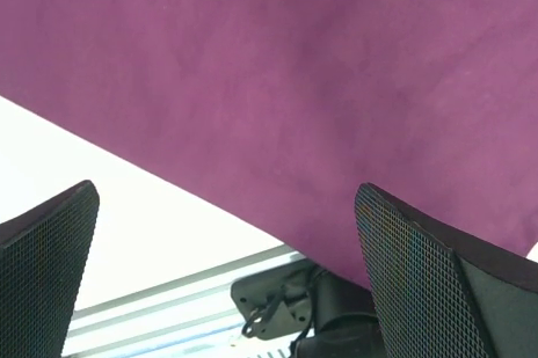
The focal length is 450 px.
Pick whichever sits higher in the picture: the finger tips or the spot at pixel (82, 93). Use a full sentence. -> In the picture, the spot at pixel (82, 93) appears higher than the finger tips.
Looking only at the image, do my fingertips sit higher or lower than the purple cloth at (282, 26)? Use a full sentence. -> In the image, the fingertips appear lower than the purple cloth at (282, 26).
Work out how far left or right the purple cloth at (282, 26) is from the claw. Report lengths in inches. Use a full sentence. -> The left/right gap between the gripper fingers and the purple cloth at (282, 26) measures 1.5 inches right.
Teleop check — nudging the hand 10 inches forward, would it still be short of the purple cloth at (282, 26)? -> No
